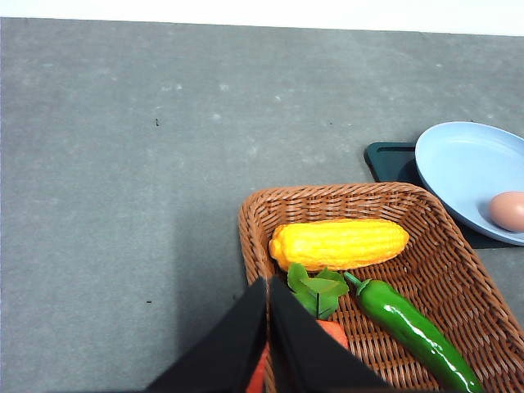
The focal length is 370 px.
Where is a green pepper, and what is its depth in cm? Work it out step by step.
Position in the image: (381, 302)
Edge pixels: (402, 344), (426, 318)
Span in pixels = √((426 − 402)² + (344 − 318)²) = 35 px
True span ≈ 2.8 cm
Distance from the camera = focal length × true span / span in pixels = 370 × 2.8 / 35 = 29.6 cm
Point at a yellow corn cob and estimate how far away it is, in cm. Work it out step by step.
Position in the image: (342, 243)
Edge pixels: (269, 246), (407, 242)
Span in pixels = √((407 − 269)² + (246 − 242)²) = 138 px
True span ≈ 13.1 cm
Distance from the camera = focal length × true span / span in pixels = 370 × 13.1 / 138 = 35.1 cm
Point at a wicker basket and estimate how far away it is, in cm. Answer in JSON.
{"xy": [439, 273], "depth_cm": 33.8}
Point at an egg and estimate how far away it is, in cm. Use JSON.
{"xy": [506, 206], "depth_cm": 42.2}
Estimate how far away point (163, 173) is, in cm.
42.9
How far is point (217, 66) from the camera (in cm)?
59.5
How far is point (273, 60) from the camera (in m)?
0.629
